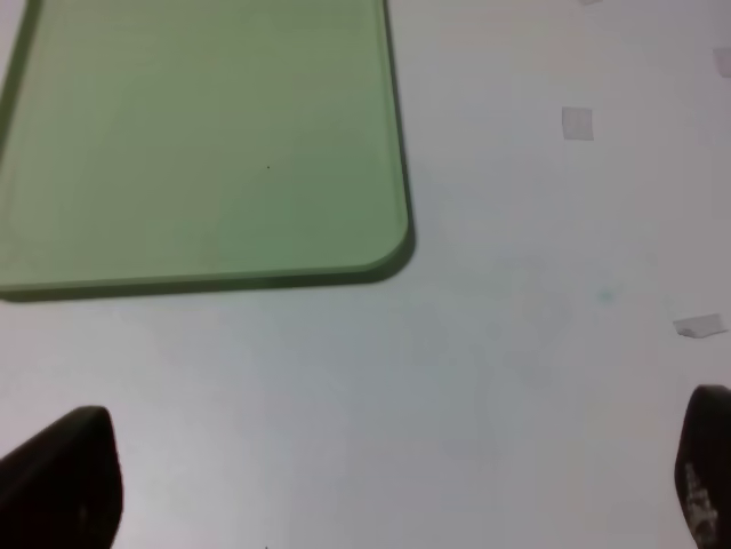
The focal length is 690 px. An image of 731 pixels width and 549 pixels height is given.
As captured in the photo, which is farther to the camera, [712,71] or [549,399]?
[712,71]

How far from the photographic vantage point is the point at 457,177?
457 millimetres

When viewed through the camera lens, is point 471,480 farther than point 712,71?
No

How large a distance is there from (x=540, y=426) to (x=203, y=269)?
0.212 m

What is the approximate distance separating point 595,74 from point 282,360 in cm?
30.8

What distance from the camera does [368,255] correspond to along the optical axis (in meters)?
0.422

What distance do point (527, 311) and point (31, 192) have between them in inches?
12.51

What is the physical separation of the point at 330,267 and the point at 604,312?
0.162m

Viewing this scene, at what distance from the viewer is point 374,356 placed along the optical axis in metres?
0.391

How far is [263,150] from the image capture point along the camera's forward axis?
46.6 cm

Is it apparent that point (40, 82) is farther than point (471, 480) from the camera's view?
Yes

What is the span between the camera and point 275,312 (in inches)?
15.95

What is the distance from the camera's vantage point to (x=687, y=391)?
1.250ft

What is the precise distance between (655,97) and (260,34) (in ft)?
0.947

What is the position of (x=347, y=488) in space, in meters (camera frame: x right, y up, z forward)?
(-0.008, -0.110, 0.353)

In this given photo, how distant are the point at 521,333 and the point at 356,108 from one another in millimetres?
198

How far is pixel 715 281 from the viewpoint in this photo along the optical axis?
417 millimetres

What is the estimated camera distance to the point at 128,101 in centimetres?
48.7

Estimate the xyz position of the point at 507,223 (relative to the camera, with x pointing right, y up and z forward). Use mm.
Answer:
(90, 30, 438)

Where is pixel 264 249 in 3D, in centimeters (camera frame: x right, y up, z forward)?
(-6.1, 1.3, 42.4)

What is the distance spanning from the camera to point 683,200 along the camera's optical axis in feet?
1.468
